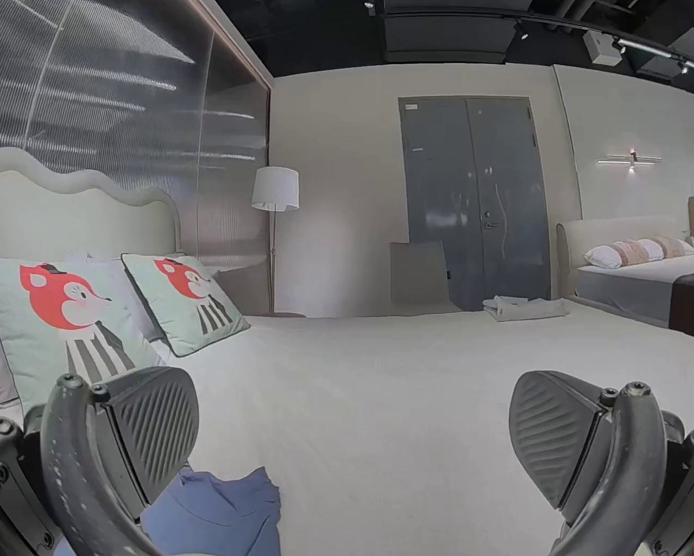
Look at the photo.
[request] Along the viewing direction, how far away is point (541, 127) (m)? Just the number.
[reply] 2.56
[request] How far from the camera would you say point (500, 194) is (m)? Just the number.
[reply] 2.71
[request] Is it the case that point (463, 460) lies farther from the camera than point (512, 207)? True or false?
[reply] false
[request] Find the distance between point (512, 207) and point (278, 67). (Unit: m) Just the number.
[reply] 2.99
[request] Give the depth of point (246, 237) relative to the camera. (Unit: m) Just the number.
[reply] 2.53
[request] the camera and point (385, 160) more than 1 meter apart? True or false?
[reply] true
